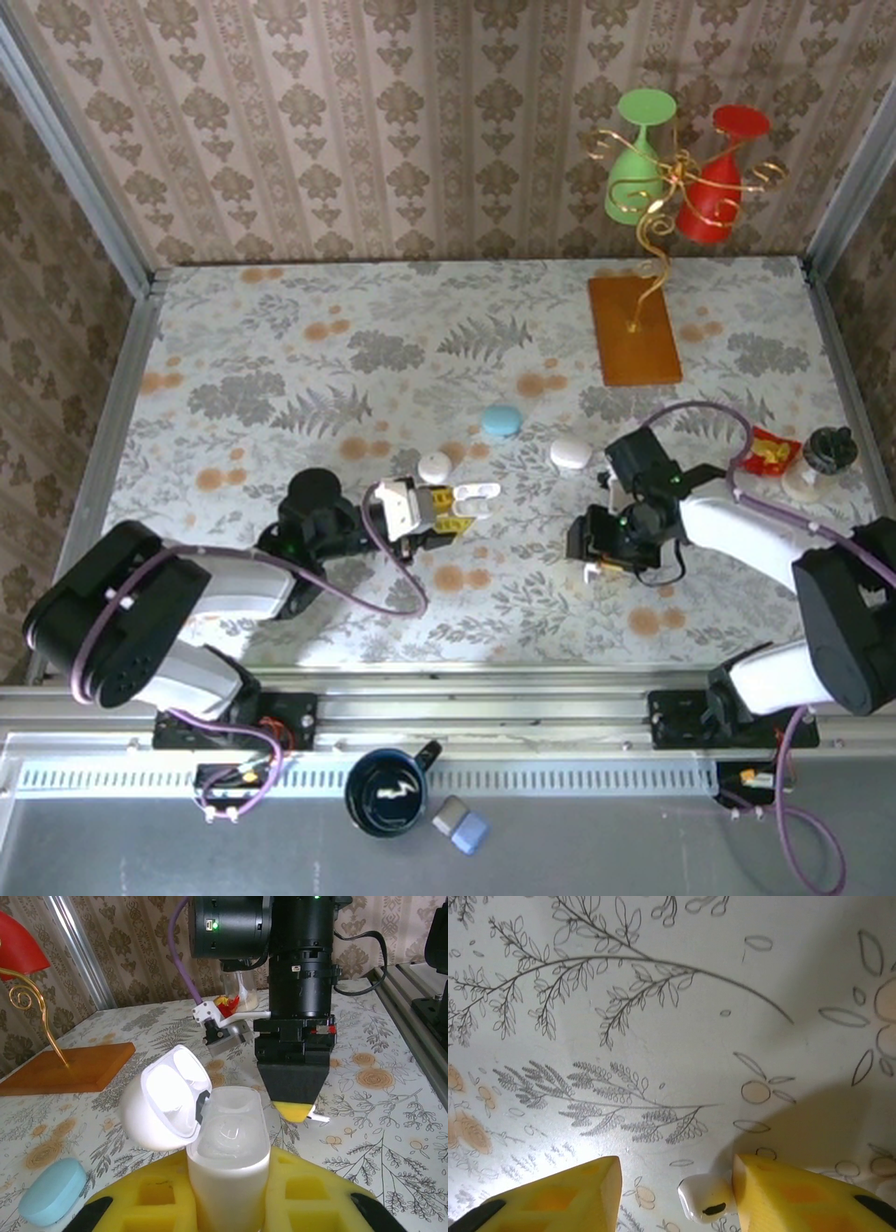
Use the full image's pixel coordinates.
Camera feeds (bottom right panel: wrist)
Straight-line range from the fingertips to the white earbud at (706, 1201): 0.014 meters.
